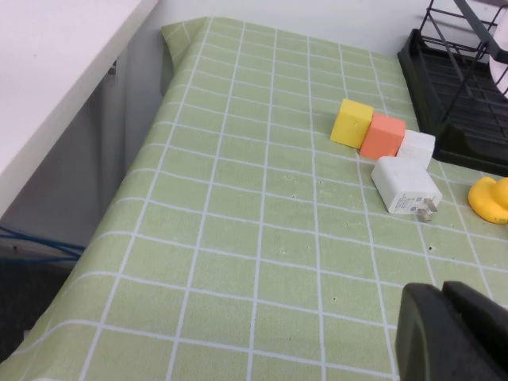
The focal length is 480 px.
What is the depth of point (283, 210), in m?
0.422
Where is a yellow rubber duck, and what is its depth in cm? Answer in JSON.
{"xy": [487, 194], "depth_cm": 46.7}
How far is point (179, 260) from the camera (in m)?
0.355
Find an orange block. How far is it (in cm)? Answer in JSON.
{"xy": [386, 130], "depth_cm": 49.5}
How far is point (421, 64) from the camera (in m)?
0.671
